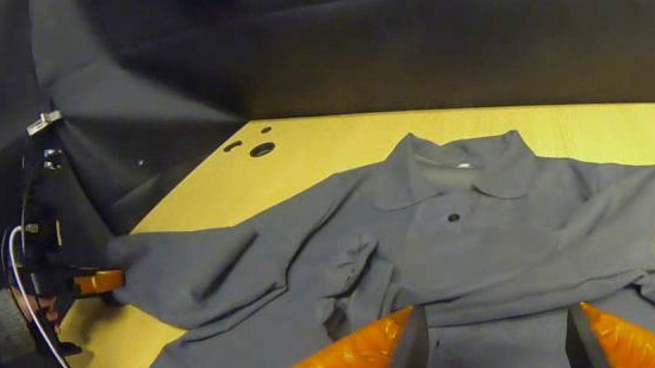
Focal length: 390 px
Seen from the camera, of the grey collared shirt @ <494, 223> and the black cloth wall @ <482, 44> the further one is the black cloth wall.
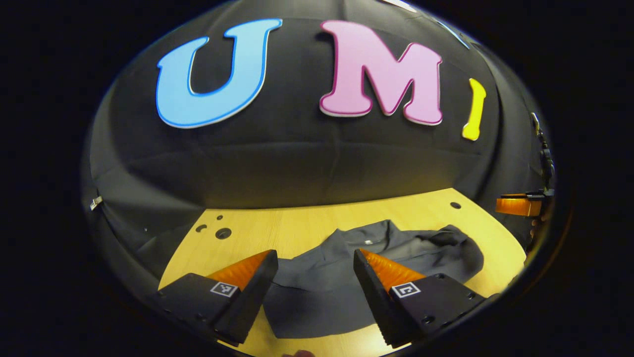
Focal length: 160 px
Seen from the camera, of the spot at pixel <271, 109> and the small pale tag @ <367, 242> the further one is the small pale tag @ <367, 242>.
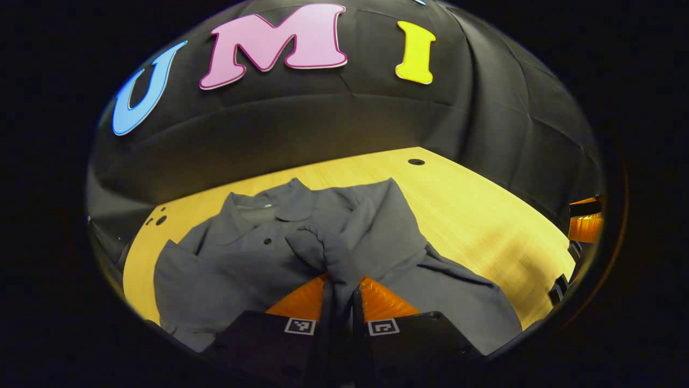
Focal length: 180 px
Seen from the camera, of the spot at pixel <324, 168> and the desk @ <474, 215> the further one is the spot at pixel <324, 168>.
